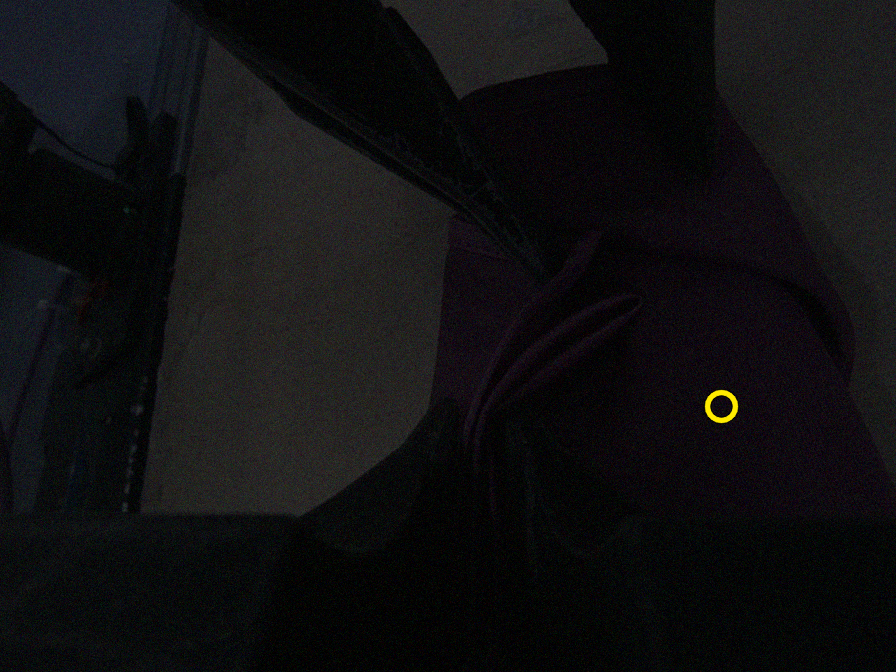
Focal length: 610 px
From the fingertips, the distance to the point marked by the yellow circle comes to 5.7 cm.
